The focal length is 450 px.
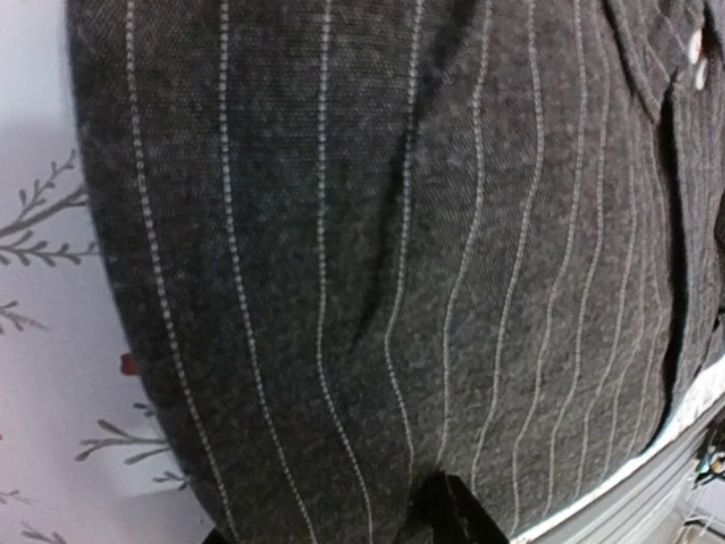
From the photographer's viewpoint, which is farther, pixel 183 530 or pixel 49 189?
pixel 183 530

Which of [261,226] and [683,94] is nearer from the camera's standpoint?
[261,226]

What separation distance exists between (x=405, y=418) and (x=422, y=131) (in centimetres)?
6.1

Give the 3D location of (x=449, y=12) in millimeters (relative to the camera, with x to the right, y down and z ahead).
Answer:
(18, -53, 81)

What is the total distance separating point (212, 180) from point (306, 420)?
0.049 metres

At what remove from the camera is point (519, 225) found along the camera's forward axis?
4.06 inches

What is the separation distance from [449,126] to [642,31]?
0.328ft

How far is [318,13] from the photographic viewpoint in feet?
0.225

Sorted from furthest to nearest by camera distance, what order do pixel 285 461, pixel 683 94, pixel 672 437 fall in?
pixel 672 437 → pixel 683 94 → pixel 285 461

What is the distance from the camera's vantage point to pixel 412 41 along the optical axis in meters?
0.079

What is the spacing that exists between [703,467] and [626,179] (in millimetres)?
562

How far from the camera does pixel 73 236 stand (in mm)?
63

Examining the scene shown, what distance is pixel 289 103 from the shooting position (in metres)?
0.071

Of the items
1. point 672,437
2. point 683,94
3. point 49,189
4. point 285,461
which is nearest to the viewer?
point 49,189

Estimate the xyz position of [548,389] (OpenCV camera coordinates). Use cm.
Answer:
(5.5, 3.5, 12.3)

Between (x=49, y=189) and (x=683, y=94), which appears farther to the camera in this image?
(x=683, y=94)

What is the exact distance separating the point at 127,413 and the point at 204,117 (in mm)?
55

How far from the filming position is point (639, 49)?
0.119 m

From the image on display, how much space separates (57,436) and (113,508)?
0.070 feet

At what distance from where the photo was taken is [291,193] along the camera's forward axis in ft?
0.247

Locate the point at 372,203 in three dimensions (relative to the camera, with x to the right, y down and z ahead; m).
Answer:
(0.002, -0.013, 0.083)

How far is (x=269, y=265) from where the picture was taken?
0.076 m

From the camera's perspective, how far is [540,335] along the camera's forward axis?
116 mm
